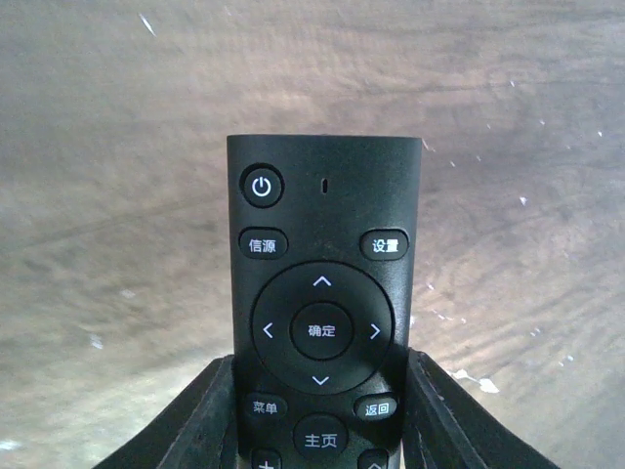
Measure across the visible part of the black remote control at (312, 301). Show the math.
Actual size ~ 3.8 cm
Edges: (232, 301), (410, 301)
Size in the image = 410 - 232 = 178 px
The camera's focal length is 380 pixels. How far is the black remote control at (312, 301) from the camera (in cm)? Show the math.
Distance = focal length * actual size / size in the image = 380 * 3.8 / 178 = 8.1 cm
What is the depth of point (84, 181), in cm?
17.2
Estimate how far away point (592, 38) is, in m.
0.426
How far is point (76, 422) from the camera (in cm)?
16.6
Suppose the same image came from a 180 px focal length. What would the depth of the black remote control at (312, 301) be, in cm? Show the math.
Distance = focal length * actual size / size in the image = 180 * 3.8 / 178 = 3.8 cm
